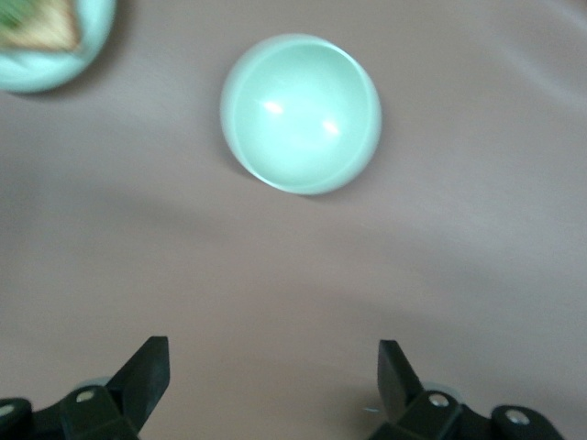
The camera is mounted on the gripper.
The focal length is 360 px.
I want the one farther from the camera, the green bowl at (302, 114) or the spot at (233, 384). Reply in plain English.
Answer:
It's the spot at (233, 384).
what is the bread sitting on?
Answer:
a pale mint-coloured plate
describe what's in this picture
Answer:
A shiny mint-green bowl sits on a plain greyish surface, with part of a matching plate holding bread and something green at the top left, and two black gripper fingers at the bottom.
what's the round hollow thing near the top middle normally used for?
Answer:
holding food
